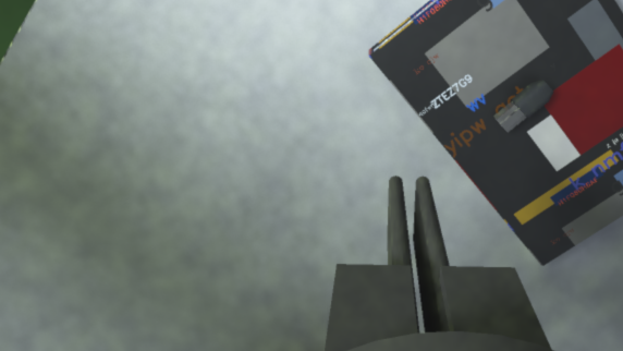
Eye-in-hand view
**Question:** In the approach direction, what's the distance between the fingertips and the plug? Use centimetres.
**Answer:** 14.5 cm

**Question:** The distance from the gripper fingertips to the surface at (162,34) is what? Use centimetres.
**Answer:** 23.6 cm

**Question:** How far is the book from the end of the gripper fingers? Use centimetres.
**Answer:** 20.1 cm

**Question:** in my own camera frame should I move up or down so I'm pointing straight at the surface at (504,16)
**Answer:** Up

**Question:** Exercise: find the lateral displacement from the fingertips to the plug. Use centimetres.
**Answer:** 8.0 cm right

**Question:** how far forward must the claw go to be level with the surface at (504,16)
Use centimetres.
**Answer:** 15.8 cm

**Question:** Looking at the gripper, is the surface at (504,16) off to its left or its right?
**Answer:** Right

